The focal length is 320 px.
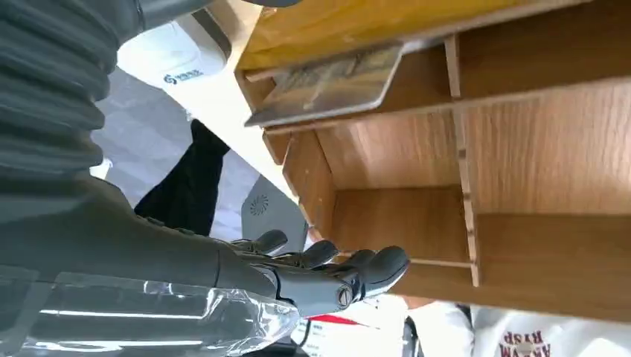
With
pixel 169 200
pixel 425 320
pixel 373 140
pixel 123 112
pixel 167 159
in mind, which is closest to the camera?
pixel 373 140

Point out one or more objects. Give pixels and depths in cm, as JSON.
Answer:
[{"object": "card", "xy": [328, 85], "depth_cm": 12.0}]

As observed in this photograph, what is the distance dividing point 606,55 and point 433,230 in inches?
4.84

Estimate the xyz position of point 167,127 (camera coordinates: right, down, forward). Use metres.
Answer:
(-0.953, -0.341, 2.054)

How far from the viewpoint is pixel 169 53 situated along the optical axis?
0.211m

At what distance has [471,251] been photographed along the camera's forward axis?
180 millimetres

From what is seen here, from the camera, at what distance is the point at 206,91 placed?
0.286m

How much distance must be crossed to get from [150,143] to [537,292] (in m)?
2.514

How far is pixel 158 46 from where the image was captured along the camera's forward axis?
0.675 ft

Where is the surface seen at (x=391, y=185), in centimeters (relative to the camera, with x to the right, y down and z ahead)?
(5.5, 0.4, 23.2)

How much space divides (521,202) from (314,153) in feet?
0.453

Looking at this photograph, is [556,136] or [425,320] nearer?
[556,136]

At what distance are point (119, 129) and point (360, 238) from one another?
2.418 m

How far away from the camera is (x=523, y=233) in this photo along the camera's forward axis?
20.4 centimetres

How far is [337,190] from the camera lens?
25.3cm

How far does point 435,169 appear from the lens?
20.9 centimetres

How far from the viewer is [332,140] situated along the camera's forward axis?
8.74 inches

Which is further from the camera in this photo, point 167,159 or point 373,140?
point 167,159
